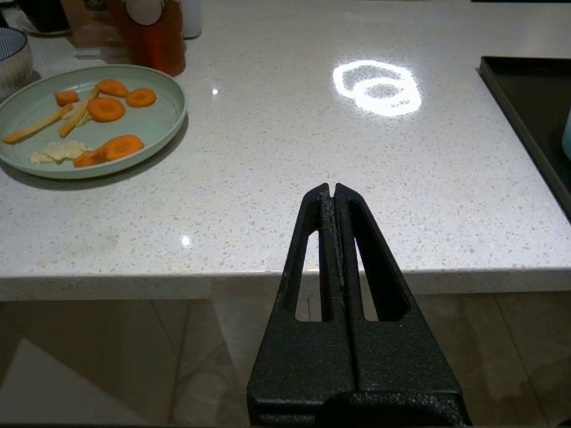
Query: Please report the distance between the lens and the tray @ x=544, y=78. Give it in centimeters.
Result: 54.4
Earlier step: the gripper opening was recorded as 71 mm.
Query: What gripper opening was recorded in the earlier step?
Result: 71 mm
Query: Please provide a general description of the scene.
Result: A black two-fingered gripper extends over the edge of a pale speckled countertop, with a tiled floor below. A plate holding pieces of food stands on the left, near a bowl and a container of amber-coloured contents. Part of a dark tray is visible on the right.
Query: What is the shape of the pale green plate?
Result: Round
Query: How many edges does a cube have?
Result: A cube has twelve edges.
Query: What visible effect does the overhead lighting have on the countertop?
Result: Bright, glaring reflections
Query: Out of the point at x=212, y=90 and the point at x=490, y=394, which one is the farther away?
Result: point at x=490, y=394
